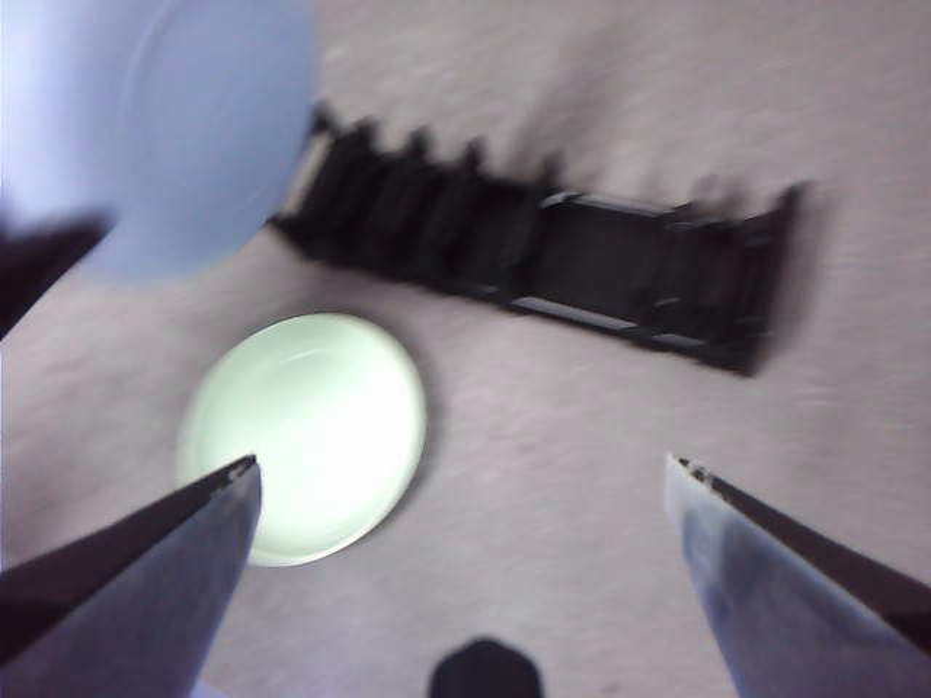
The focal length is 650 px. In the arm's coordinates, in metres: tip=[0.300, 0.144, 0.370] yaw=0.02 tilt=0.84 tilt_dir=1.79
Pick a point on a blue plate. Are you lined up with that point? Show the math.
Blue plate: at (160, 133)
Spot straight below the gripper: (579, 608)
Error right in the image: about -0.155 m
Error up in the image: about 0.171 m
Image right, in the arm's axes = (cos(yaw), sin(yaw)) = (cos(0.02), sin(0.02)) = (1.000, 0.020)
Image up, in the arm's axes = (-sin(yaw), cos(yaw)) = (-0.020, 1.000)
Move = error right * image right + error up * image up = -0.155 * (1.000, 0.020) + 0.171 * (-0.020, 1.000) = (-0.158, 0.168) m
Goal = tip + move = (0.300, 0.144) + (-0.158, 0.168) = (0.142, 0.312) m
Distance to move = sqrt((-0.158)^2 + 0.168^2) = 0.231 m
Lined up (within 0.02 m)? 0.231 >= 0.02, so no
